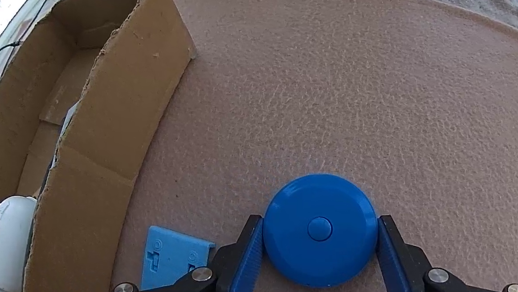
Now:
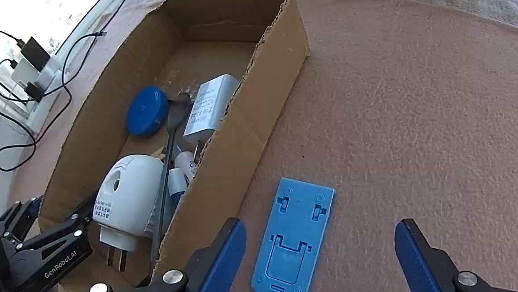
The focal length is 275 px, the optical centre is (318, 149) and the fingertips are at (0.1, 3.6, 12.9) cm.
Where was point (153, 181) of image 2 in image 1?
[25, 233]
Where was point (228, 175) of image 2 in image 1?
[81, 231]
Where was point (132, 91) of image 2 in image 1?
[23, 115]
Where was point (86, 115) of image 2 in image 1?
out of view
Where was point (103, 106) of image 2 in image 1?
out of view
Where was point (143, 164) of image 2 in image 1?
[18, 210]
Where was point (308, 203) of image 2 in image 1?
[180, 261]
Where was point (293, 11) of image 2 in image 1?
[160, 5]
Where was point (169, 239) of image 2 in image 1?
out of view
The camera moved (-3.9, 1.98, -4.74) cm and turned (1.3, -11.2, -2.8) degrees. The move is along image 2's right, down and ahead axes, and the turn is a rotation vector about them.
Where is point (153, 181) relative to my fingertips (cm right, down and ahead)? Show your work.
Match in image 1: (25, 233)
Lens distortion: too large to triangulate
Depth ≈ 15.1 cm
Right of the camera ≈ -10.5 cm
Down from the camera ≈ 2.0 cm
Offset = (right, down, depth) - fingertips = (-10.5, 2.0, 15.1) - (0.1, 3.6, 12.9) = (-10.6, -1.6, 2.2) cm
Between the fingers? no
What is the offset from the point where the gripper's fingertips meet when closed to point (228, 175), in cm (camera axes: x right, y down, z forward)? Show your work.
Match in image 1: (81, 231)
Lens distortion: too large to triangulate
Depth ≈ 15.2 cm
Right of the camera ≈ -5.2 cm
Down from the camera ≈ 1.5 cm
Offset = (right, down, depth) - fingertips = (-5.2, 1.5, 15.2) - (0.1, 3.6, 12.9) = (-5.3, -2.1, 2.3) cm
Between the fingers? no
